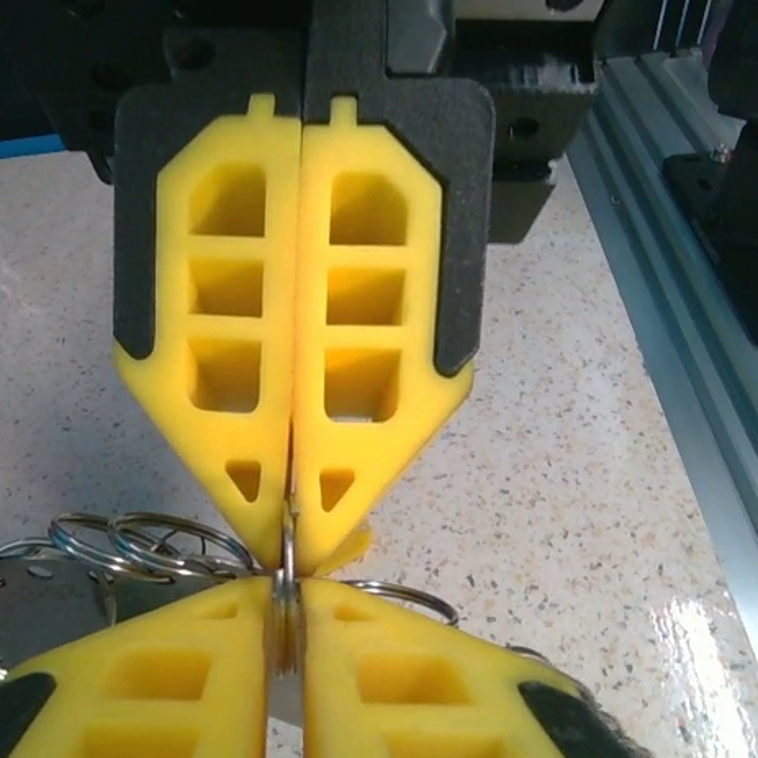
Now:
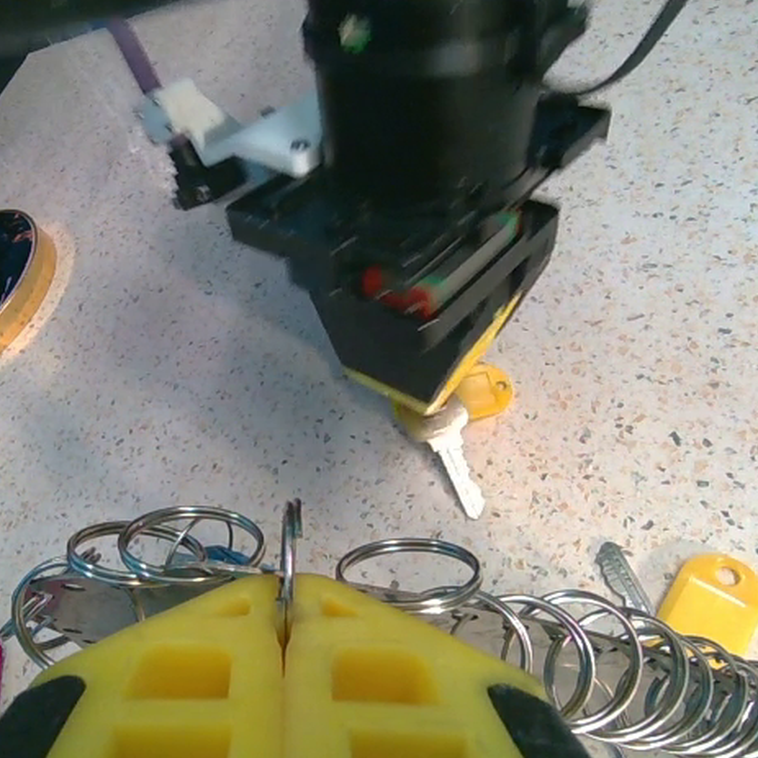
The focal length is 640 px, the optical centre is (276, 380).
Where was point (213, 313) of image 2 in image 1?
[70, 449]
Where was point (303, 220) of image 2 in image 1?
moved
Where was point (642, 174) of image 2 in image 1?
hidden
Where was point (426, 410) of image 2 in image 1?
hidden
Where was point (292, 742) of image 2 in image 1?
on the gripper
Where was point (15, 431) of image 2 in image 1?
out of view
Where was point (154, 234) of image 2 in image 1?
[14, 367]
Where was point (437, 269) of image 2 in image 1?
moved
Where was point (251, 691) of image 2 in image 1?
on the gripper
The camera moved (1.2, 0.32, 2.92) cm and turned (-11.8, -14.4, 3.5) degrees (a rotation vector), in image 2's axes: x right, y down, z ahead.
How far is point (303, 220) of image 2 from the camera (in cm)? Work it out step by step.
In image 1: it moved, so can't triangulate
Estimated depth ~ 16.4 cm
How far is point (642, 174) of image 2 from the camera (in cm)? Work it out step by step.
In image 1: hidden, so can't triangulate
Estimated depth ~ 28.4 cm
